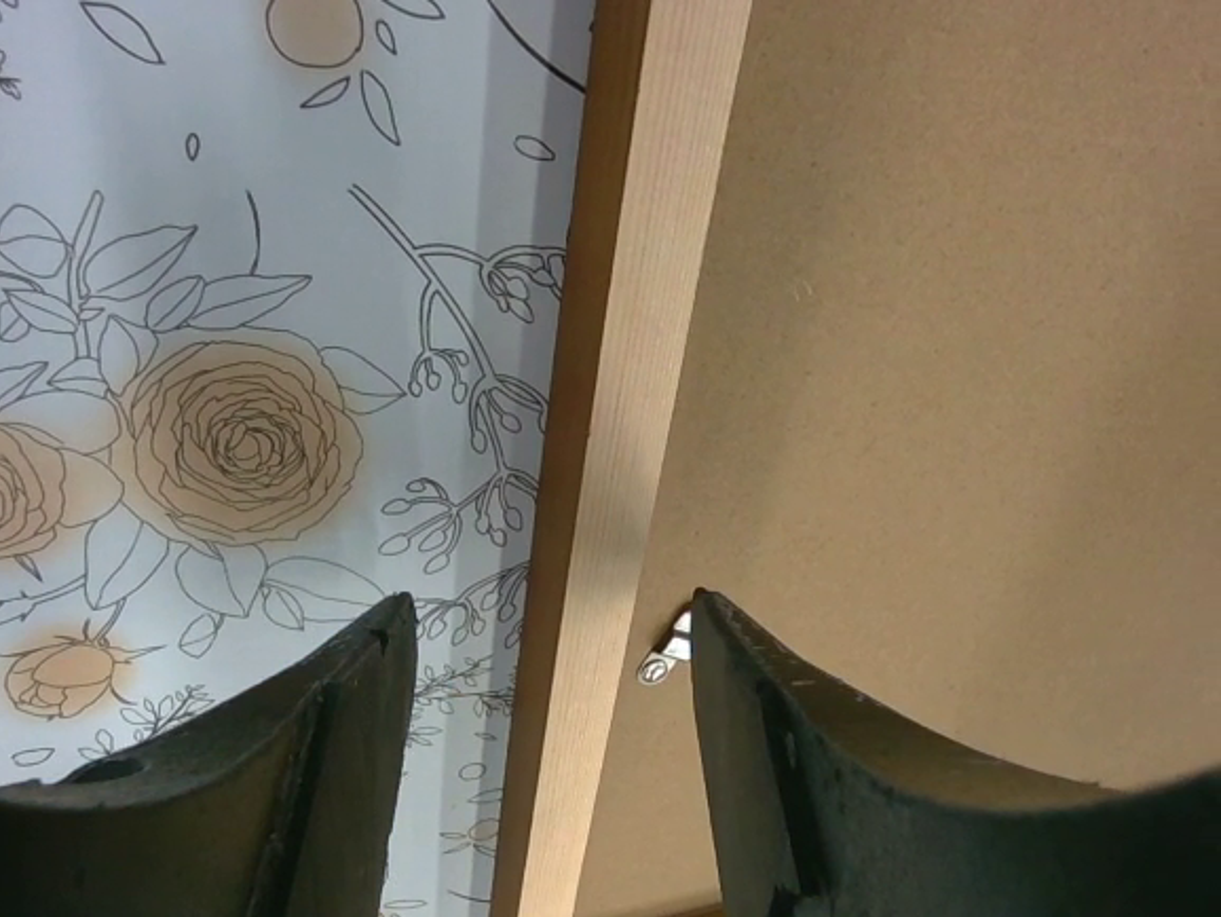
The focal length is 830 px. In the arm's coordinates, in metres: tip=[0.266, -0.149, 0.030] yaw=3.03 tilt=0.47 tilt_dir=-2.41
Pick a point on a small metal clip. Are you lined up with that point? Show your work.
Small metal clip: at (666, 658)
Going straight down, the gripper lands at: (537, 594)
Gap right in the picture ≈ 0.031 m
Gap up in the picture ≈ -0.029 m
Picture right, in the arm's axes = (cos(yaw), sin(yaw)) = (cos(3.03), sin(3.03)) = (-0.994, 0.111)
Picture up, in the arm's axes = (-sin(yaw), cos(yaw)) = (-0.111, -0.994)
Move = gap right · picture right + gap up · picture up = 0.031 · (-0.994, 0.111) + (-0.029) · (-0.111, -0.994) = (-0.028, 0.032) m
Target = tip + move = (0.266, -0.149) + (-0.028, 0.032) = (0.238, -0.117) m
Distance to move = √((-0.028)² + 0.032²) = 0.043 m
Lined up (within 0.02 m)? 0.043 ≥ 0.02, so no
